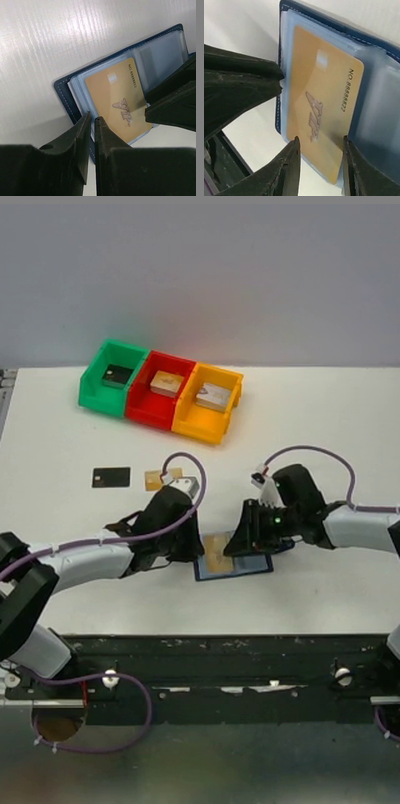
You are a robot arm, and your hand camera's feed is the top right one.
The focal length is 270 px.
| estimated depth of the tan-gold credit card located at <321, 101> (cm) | 15.6 |
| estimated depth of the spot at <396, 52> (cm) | 11.7 |
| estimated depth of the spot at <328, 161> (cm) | 16.7 |
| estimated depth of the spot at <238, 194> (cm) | 8.0 |
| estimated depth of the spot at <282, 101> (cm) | 19.4 |
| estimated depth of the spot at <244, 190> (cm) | 8.3 |
